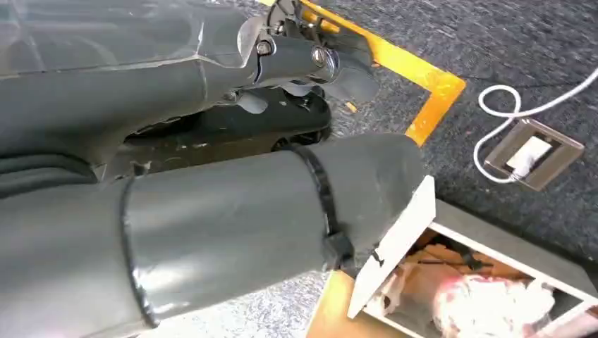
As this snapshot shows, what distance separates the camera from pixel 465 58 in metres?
0.56

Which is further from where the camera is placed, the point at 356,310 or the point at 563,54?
the point at 356,310

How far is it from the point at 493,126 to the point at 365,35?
310 millimetres

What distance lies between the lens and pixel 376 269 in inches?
29.32

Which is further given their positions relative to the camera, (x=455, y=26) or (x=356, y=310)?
(x=356, y=310)

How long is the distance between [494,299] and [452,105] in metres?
0.45

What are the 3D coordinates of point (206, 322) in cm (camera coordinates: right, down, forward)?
(-42.4, 66.8, 131.7)

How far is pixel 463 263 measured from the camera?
70.3cm

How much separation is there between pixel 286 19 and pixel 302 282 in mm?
811

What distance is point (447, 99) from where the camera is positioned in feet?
1.97

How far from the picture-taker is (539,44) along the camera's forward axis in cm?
51.1

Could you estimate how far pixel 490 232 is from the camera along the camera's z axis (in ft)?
2.10

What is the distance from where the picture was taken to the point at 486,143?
0.61 m

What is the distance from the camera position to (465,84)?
1.892ft

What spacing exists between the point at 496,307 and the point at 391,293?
9.03 inches

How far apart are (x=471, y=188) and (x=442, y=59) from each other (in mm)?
287

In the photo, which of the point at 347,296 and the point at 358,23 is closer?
the point at 358,23

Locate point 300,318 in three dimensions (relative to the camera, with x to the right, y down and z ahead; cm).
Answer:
(-1.3, 56.2, 113.8)

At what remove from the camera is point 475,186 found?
2.153 feet

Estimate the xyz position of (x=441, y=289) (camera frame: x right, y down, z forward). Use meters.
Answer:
(0.344, 0.296, 0.745)

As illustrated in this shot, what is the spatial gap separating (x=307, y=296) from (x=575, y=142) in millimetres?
859
